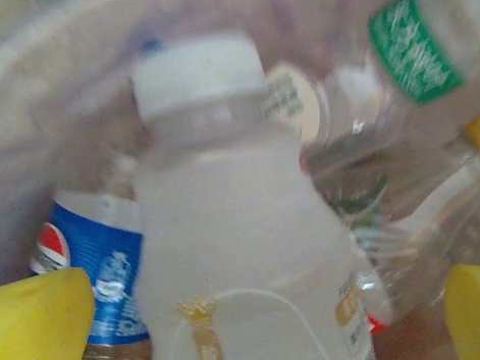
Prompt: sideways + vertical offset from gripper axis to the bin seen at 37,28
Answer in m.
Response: 0.072 meters left / 0.050 meters up

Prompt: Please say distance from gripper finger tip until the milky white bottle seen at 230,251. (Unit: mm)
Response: roughly 14 millimeters

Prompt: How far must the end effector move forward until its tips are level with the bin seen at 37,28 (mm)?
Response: roughly 57 millimeters

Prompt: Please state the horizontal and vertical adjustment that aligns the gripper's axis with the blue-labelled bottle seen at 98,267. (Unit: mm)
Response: 60 millimeters left / 30 millimeters down

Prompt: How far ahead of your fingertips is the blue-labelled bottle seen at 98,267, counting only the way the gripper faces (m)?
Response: roughly 0.038 meters

